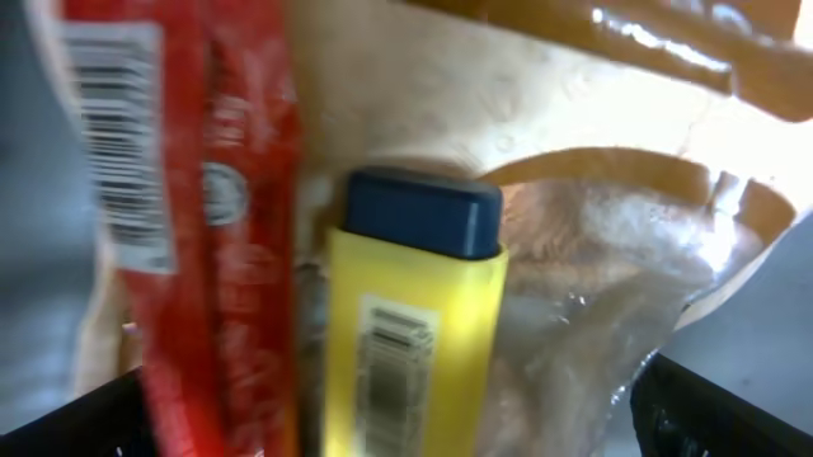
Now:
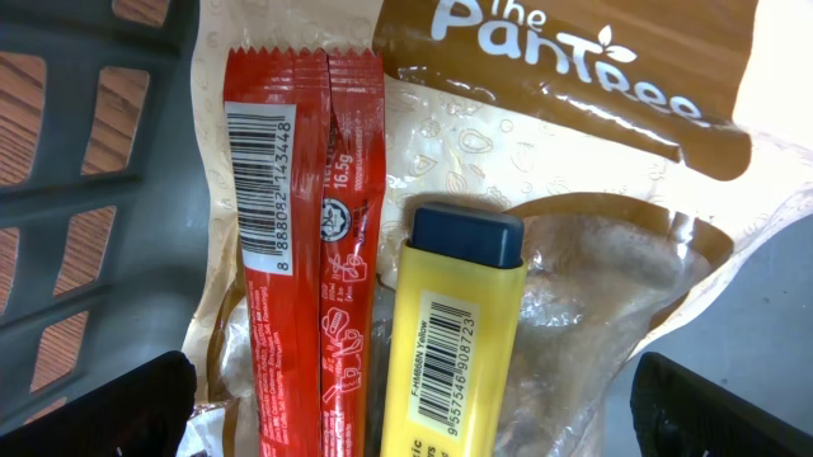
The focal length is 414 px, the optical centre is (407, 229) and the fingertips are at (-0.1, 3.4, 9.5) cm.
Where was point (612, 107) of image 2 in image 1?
[631, 12]
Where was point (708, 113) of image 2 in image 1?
[765, 27]
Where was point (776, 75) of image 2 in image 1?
out of view
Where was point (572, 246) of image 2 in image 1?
[568, 223]
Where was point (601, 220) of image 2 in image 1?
[610, 186]
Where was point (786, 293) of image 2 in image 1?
out of view
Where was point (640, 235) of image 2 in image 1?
[666, 206]
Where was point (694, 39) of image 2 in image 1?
out of view
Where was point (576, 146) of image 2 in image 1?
[576, 78]
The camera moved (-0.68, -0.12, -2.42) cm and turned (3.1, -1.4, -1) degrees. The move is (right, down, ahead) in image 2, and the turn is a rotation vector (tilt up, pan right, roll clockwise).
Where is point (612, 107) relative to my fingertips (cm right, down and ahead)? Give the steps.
Match in image 1: (631, 12)
Lens distortion: small
Without the rotation = (631, 12) rotated by (-3.1, 1.4, 1) degrees = (642, 41)
Shift in y = 41 - 107 = -66 px
Pixels from centre = 41 - 229 = -188 px
Depth = (focal length · move down - pixels from centre · move ahead) / shift = (414 · (-0.12) - (-188) · (-2.42)) / (-66) = (-49.68 - 454.96) / (-66) = -504.64 / (-66) = 7.6 cm
Right of the camera = (x - centre x) · depth / focal length = (612 - 407) · 7.6 / 414 = 3.8 cm
Down from the camera = (y - centre y) · depth / focal length = (107 - 229) · 7.6 / 414 = -2.2 cm
Offset = (right, down, depth) - fingertips = (3.8, -2.2, 7.6) - (-0.1, 3.4, 9.5) = (3.9, -5.6, -1.9) cm
Is that point where the fingertips would close? no
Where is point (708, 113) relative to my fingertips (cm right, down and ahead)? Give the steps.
Match in image 1: (765, 27)
Lens distortion: small
Without the rotation = (765, 27) rotated by (-3.1, 1.4, 1) degrees = (777, 56)
Shift in x = 777 - 708 = 69 px
Pixels from centre = 777 - 407 = 370 px
Depth = (focal length · move right - pixels from centre · move ahead) / shift = (414 · (-0.68) - 370 · (-2.42)) / 69 = (-281.52 - (-895.4)) / 69 = 613.88 / 69 = 8.9 cm
Right of the camera = (x - centre x) · depth / focal length = (708 - 407) · 8.9 / 414 = 6.5 cm
Down from the camera = (y - centre y) · depth / focal length = (113 - 229) · 8.9 / 414 = -2.5 cm
Offset = (right, down, depth) - fingertips = (6.5, -2.5, 8.9) - (-0.1, 3.4, 9.5) = (6.6, -5.9, -0.6) cm
Is that point where the fingertips would close? no
